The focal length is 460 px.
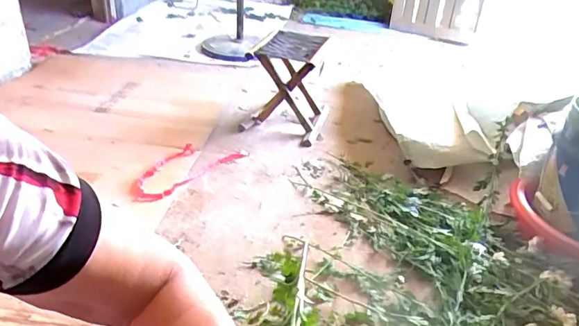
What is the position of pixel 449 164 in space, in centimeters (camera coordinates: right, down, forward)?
(46.2, 0.5, 132.8)

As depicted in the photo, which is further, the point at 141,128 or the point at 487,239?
the point at 141,128

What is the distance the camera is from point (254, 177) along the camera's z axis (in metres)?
1.408

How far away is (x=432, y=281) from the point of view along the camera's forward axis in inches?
41.58

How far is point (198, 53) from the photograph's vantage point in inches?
96.33

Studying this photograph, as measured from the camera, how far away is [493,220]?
1.157 meters

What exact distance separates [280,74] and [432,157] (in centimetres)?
64.7

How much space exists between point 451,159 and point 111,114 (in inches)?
48.46

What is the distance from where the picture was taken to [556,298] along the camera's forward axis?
1006 mm

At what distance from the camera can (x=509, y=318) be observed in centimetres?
94.9

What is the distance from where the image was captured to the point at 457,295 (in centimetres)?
99.6

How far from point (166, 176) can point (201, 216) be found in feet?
0.618

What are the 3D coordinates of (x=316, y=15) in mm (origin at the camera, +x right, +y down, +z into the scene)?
(137, -754, 2349)

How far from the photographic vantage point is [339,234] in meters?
1.227

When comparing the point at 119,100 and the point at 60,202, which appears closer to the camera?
the point at 60,202

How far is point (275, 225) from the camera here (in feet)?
3.963

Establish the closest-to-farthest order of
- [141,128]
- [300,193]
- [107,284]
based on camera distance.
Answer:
[107,284] → [300,193] → [141,128]

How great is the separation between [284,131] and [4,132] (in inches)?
56.47

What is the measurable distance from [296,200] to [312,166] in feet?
0.561

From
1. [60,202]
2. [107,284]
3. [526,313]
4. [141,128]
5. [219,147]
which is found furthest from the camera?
[141,128]

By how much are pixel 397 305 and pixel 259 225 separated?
404 mm

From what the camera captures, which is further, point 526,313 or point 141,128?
point 141,128

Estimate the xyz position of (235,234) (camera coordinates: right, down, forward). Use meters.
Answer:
(-0.141, 0.186, 1.203)
